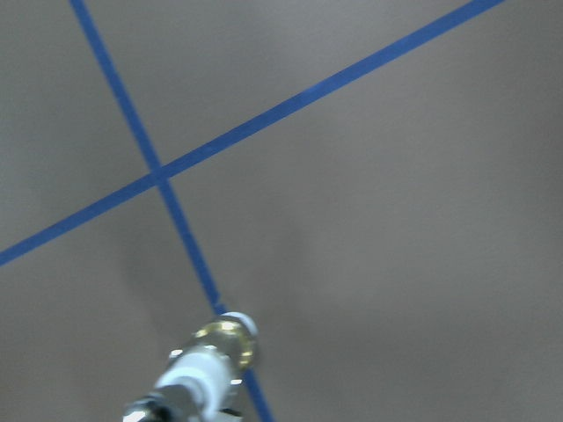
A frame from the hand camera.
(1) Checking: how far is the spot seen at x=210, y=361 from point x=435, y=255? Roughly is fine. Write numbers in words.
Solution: sixteen centimetres
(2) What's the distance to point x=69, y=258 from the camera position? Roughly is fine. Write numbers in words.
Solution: thirty-two centimetres
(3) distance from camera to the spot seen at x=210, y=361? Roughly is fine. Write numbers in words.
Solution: twenty-two centimetres
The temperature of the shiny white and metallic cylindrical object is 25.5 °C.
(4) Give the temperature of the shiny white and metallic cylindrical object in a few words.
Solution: 25.5 °C
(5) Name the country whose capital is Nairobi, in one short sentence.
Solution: Nairobi is the capital of Kenya.
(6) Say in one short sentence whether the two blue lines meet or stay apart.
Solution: The two blue lines cross each other.
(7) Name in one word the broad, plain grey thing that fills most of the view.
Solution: Surface
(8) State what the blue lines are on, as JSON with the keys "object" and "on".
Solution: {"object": "blue lines", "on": "grey surface"}
